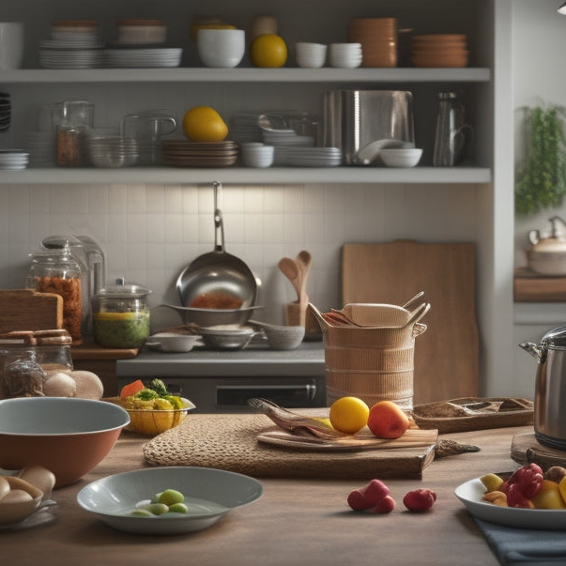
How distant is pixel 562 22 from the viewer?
3828mm

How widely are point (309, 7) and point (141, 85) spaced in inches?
28.7

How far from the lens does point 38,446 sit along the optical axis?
69.0 inches

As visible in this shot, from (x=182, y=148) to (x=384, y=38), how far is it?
2.77 ft

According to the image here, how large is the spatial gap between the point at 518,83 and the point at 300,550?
274 centimetres

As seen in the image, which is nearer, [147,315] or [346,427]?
[346,427]

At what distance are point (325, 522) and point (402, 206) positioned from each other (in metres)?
2.71

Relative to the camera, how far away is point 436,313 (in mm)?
4059

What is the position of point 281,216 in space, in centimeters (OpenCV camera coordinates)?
(-1, -27, 423)

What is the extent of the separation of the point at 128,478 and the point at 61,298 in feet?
6.89

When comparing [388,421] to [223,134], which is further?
[223,134]

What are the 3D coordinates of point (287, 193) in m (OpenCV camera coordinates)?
(0.02, -0.36, 4.23)

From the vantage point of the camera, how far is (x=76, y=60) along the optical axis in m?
3.85

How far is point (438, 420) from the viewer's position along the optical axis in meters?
2.28

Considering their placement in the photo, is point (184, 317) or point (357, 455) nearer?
point (357, 455)

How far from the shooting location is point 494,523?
1.61m

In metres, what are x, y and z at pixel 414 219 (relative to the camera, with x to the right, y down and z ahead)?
(0.53, -0.26, 4.23)

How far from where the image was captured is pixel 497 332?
384 centimetres

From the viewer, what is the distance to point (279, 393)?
11.9 ft

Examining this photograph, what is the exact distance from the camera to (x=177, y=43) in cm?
414

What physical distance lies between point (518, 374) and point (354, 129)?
3.61ft
